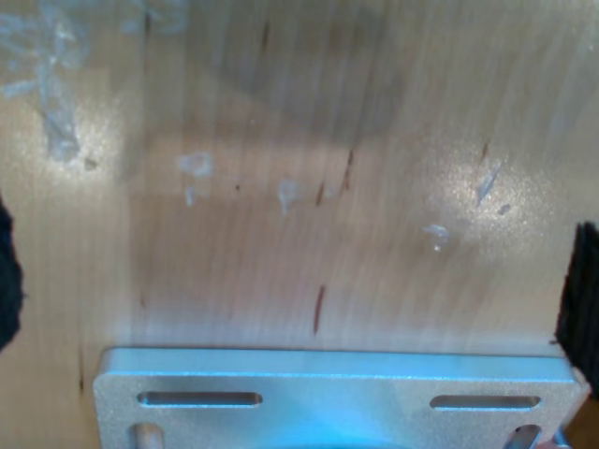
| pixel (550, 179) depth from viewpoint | 12.8 centimeters |
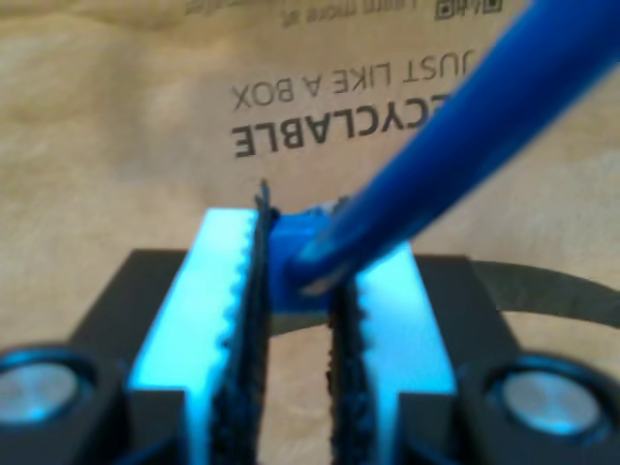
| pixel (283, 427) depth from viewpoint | 28.0 centimeters |
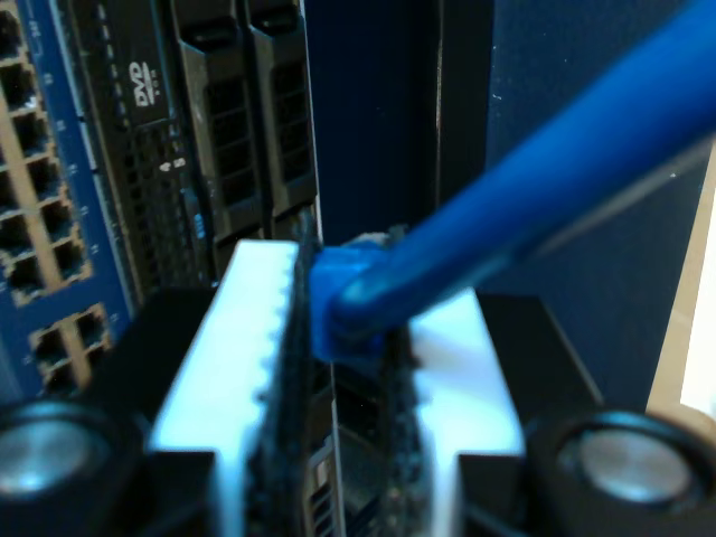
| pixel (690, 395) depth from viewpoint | 32.5 centimeters |
